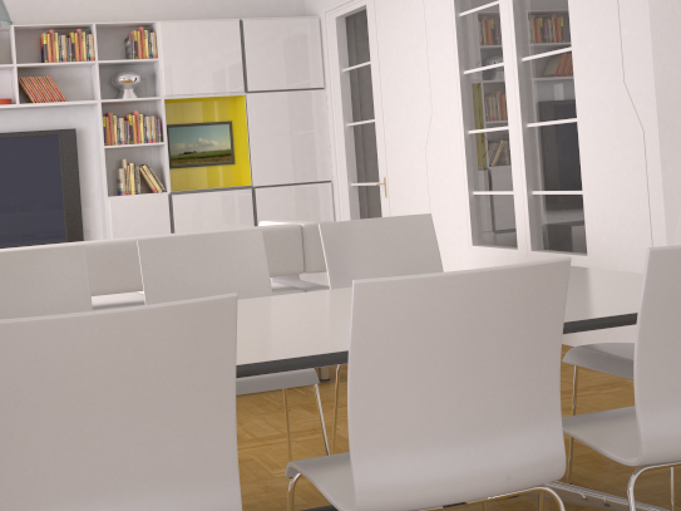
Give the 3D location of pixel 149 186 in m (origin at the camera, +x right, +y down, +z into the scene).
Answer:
(-1.64, -0.59, 9.49)

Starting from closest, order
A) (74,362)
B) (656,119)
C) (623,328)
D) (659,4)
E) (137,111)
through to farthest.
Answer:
(74,362)
(659,4)
(656,119)
(623,328)
(137,111)

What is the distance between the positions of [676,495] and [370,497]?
1854 millimetres

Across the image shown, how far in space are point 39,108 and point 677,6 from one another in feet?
19.1

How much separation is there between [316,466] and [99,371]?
0.74 metres

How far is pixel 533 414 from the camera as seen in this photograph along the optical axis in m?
2.34

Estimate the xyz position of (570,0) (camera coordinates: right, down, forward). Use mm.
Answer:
(1282, -1422, 6183)

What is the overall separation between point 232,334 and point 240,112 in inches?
311

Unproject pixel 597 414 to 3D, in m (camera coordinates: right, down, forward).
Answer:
(0.64, 0.39, 2.85)

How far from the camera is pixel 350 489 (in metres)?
2.40

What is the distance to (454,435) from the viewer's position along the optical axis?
226 cm

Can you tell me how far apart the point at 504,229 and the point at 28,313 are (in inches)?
159

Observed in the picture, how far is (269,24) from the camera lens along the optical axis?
31.6 feet

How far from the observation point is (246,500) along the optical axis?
3.97m

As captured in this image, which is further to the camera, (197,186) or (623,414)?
(197,186)

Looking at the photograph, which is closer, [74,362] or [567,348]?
[74,362]

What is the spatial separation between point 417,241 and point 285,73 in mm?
5603

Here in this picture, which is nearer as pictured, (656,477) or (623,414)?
(623,414)

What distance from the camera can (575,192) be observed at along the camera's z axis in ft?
21.1

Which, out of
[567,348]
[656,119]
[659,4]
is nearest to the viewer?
[659,4]

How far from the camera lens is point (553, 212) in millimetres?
6674

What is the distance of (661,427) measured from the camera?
246cm

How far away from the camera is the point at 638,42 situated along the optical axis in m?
5.66
